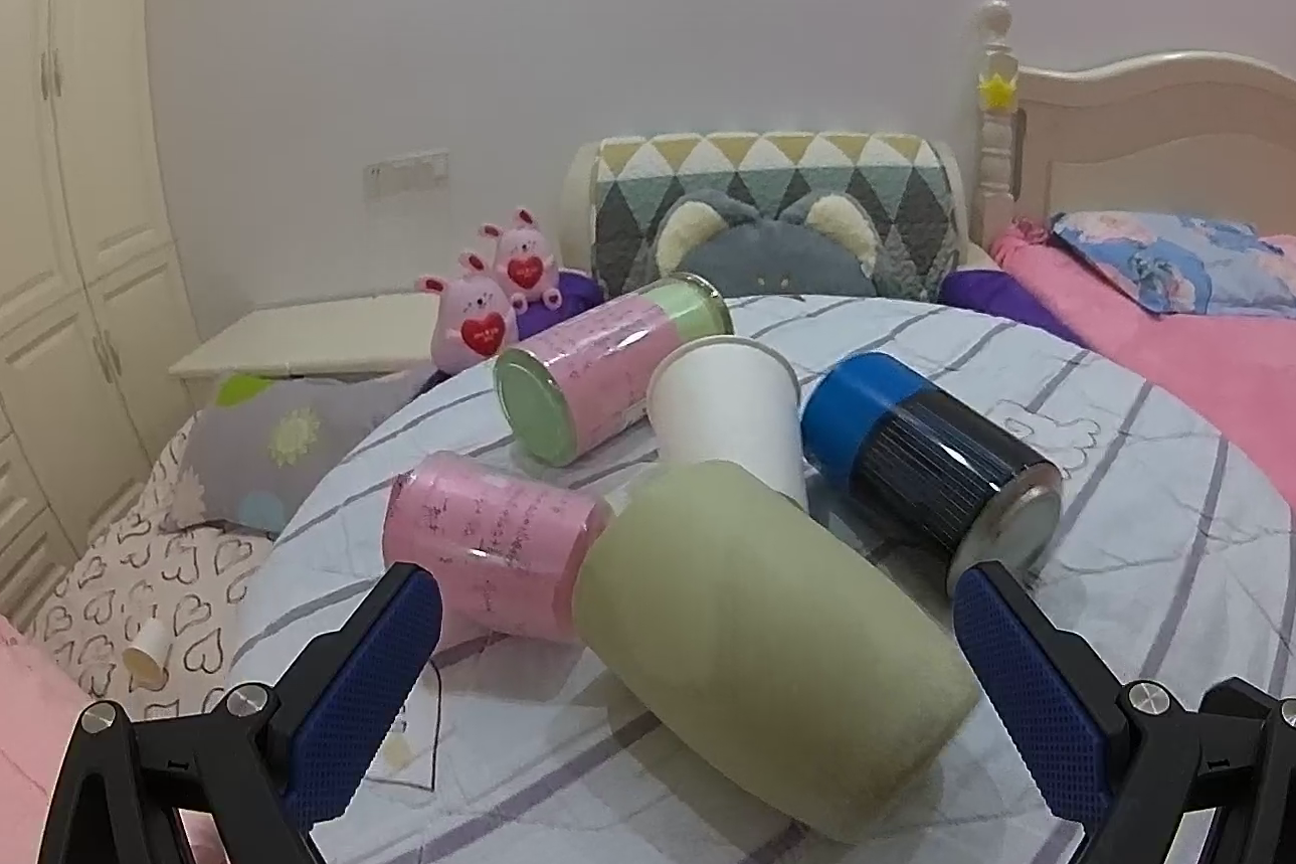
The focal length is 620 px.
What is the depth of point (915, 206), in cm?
102.5
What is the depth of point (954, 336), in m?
0.427
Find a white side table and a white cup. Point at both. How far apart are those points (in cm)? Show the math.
White side table: pixel (315, 340), depth ~ 120.1 cm
White cup: pixel (731, 411), depth ~ 24.7 cm
Difference in the image plane ~ 86.7 cm
Depth difference = 120.1 - 24.7 = 95.4 cm
Total distance = sqrt(difference in the image plane**2 + depth difference**2) = sqrt(86.7**2 + 95.4**2) = 128.9 cm
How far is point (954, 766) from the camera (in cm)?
15.3
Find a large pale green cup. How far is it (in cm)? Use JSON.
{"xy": [766, 643], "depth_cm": 14.0}
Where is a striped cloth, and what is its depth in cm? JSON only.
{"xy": [1158, 531], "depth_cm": 22.7}
